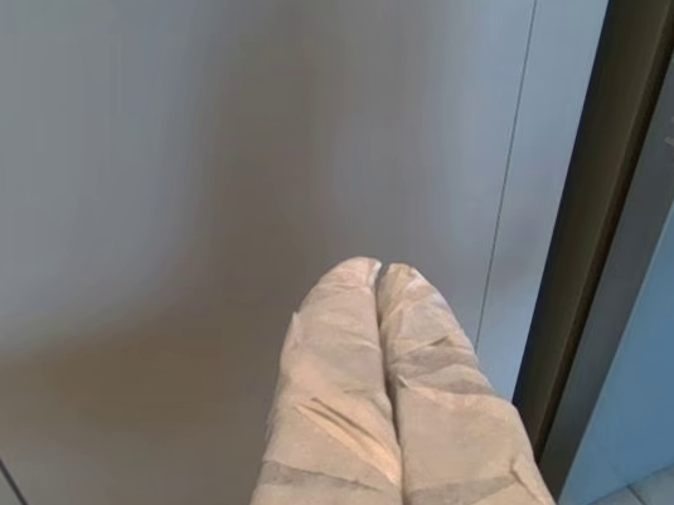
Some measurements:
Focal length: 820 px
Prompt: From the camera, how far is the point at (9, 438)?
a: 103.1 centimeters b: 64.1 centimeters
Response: b: 64.1 centimeters

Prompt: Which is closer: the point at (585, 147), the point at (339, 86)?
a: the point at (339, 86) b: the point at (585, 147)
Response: a: the point at (339, 86)

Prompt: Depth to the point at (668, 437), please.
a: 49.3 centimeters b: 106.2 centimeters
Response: b: 106.2 centimeters

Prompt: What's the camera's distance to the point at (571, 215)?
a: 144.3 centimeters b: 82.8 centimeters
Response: b: 82.8 centimeters

